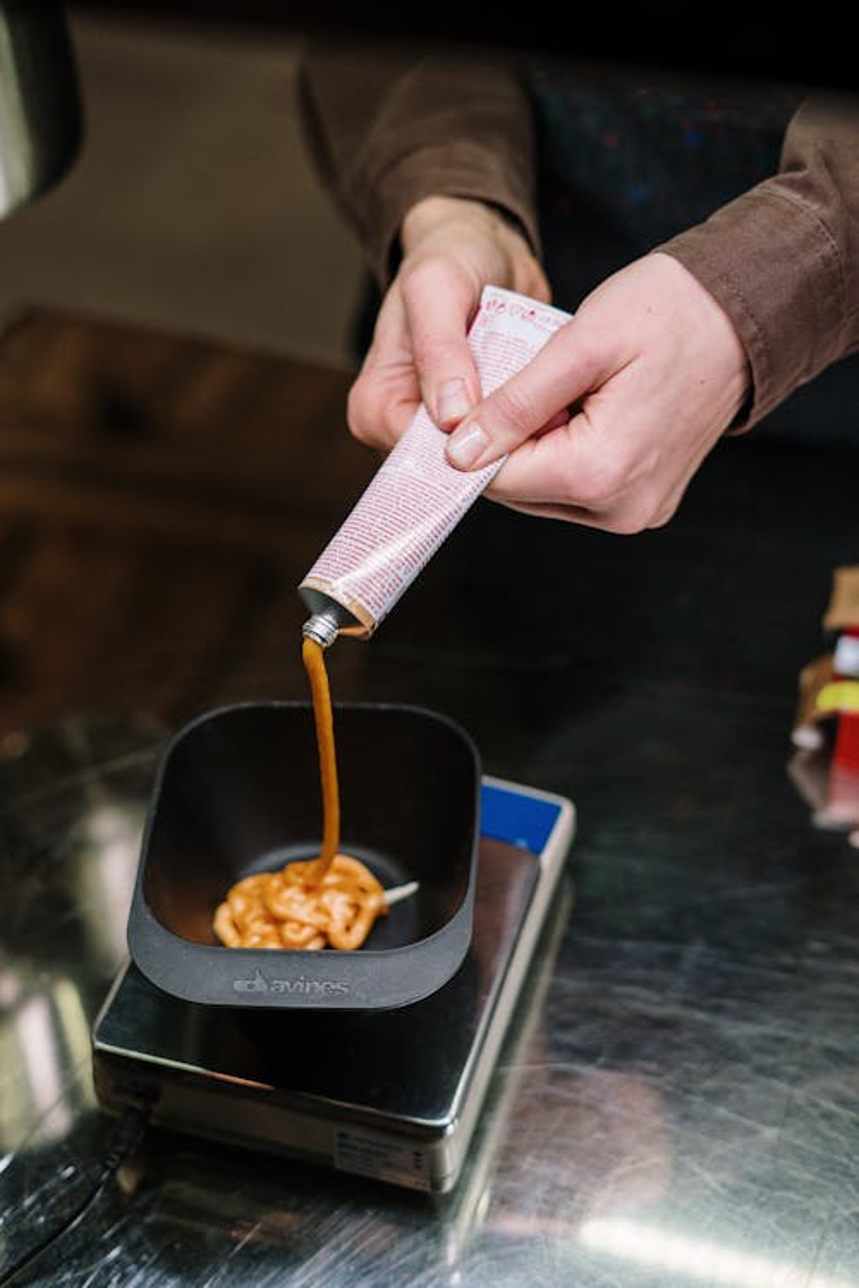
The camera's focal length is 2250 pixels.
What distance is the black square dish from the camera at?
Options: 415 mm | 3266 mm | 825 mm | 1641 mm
825 mm
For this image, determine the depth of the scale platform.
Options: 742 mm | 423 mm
742 mm
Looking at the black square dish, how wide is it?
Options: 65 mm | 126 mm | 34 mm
126 mm
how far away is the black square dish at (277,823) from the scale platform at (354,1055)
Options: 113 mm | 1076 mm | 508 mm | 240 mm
113 mm
